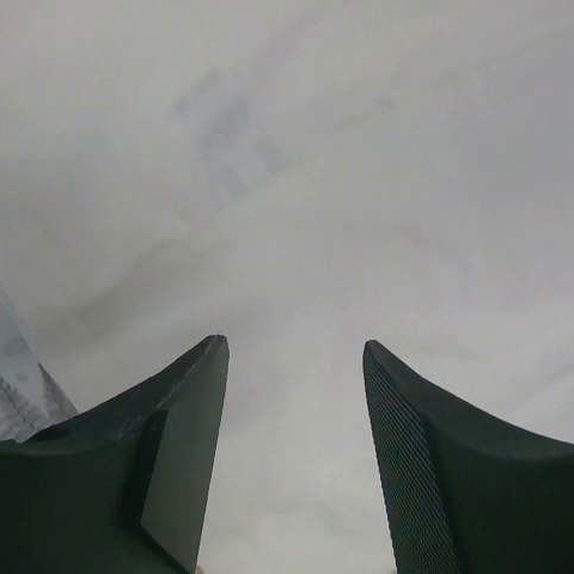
The lateral move that lines the hand up with the white cloth seen at [446, 179] is 3.1 in right.
To be level with the white cloth seen at [446, 179], the gripper must still advance 4.6 in.
